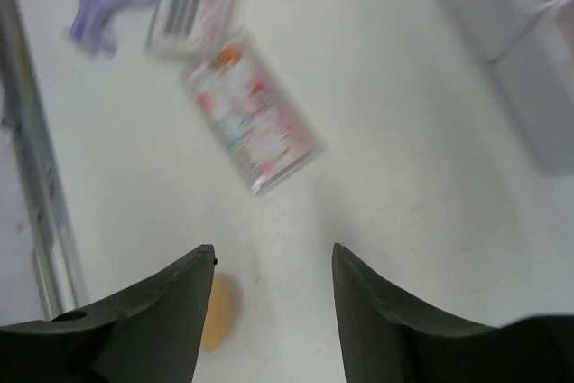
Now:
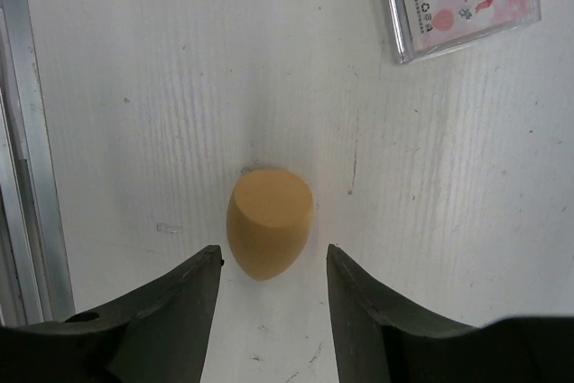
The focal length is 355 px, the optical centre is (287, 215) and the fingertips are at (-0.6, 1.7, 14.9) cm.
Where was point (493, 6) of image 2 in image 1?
[291, 150]
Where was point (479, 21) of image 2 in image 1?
[287, 160]
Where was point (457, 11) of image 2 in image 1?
[272, 159]
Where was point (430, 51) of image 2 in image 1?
[267, 185]
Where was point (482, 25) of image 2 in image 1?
[290, 161]
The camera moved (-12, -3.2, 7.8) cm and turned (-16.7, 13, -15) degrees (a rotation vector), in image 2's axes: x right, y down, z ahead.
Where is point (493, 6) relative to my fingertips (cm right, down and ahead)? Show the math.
Same point in image 1: (291, 150)
Lens distortion: small
With the camera's turn undone = (291, 150) rotated by (16.7, -13, 15) degrees = (240, 24)
Disparity in x = 240 − 493 = -253 px
Pixels from centre = 240 − 287 = -47 px
Depth = (focal length × move right − pixels from centre × move ahead) ÷ disparity = (355 × (-12) − (-47) × 7.8) ÷ (-253) = (-4260 − (-366.6)) ÷ (-253) = -3893.4 ÷ (-253) = 15.4 cm
Right of the camera ≈ 9.1 cm
Down from the camera ≈ -9.2 cm
From the fingertips = (right, down, depth) − fingertips = (9.1, -9.2, 15.4) − (-0.6, 1.7, 14.9) = (9.7, -10.9, 0.5) cm
Between the fingers? no
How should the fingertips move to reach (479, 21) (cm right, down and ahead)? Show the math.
Same point in image 1: (287, 160)
Lens distortion: small
With the camera's turn undone = (287, 160) rotated by (16.7, -13, 15) degrees = (232, 35)
Disparity in x = 232 − 479 = -247 px
Pixels from centre = 232 − 287 = -55 px
Depth = (focal length × move right − pixels from centre × move ahead) ÷ disparity = (355 × (-12) − (-55) × 7.8) ÷ (-247) = (-4260 − (-429)) ÷ (-247) = -3831 ÷ (-247) = 15.5 cm
Right of the camera ≈ 8.5 cm
Down from the camera ≈ -8.6 cm
From the fingertips = (right, down, depth) − fingertips = (8.5, -8.6, 15.5) − (-0.6, 1.7, 14.9) = (9.1, -10.3, 0.6) cm
Between the fingers? no
